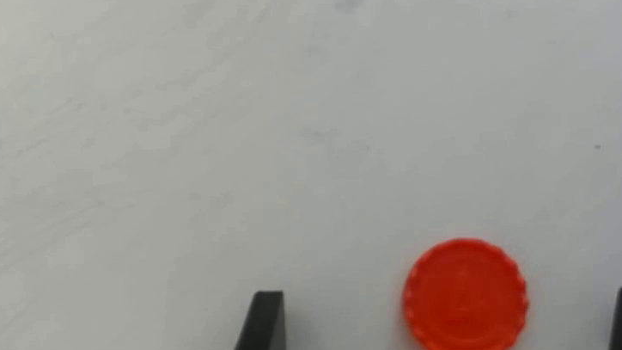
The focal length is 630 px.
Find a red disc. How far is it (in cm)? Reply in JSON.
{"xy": [465, 301], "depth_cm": 16.2}
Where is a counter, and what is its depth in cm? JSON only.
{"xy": [168, 135], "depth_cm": 16.3}
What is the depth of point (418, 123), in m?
0.167
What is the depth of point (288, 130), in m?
0.165
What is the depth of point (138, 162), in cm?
16.2
